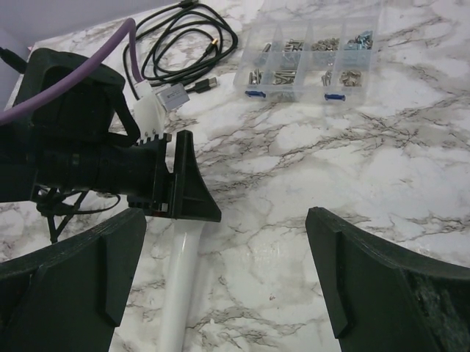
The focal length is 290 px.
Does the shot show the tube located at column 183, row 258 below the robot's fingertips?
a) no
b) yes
b

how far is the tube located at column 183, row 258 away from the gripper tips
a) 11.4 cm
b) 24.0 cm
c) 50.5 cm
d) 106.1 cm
b

